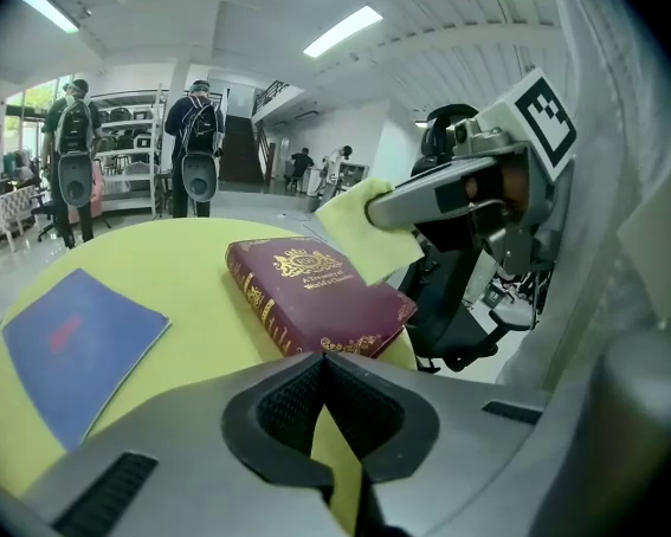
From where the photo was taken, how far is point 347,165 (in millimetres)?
4058

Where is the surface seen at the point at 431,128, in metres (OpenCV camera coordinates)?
(0.316, -0.448, 0.457)

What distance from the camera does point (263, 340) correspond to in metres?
0.166

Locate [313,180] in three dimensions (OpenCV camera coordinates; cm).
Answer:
(-58.2, -238.5, 451.4)

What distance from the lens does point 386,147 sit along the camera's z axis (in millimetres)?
3575

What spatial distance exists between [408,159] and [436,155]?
15.392 feet

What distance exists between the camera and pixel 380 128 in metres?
3.295

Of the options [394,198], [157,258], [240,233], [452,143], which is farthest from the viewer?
[452,143]

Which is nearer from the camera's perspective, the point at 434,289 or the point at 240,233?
the point at 240,233

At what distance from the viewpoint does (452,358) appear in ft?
2.049

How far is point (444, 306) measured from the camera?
577 millimetres

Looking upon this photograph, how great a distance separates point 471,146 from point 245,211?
12.654 feet

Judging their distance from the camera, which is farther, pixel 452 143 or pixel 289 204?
pixel 289 204

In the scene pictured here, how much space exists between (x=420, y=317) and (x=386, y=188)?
62.6 cm

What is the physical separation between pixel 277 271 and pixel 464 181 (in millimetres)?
196

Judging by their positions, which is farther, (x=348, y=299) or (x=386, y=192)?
(x=348, y=299)

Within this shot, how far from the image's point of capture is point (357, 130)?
12.048ft

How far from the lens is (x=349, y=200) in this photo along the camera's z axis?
0.147m

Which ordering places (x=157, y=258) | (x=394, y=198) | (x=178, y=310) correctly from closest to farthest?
(x=394, y=198)
(x=178, y=310)
(x=157, y=258)

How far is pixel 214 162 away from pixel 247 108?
7.838m

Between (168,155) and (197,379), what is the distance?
390.5 cm

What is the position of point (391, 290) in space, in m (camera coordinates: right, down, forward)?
(0.076, 0.030, 0.241)

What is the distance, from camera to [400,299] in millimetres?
225
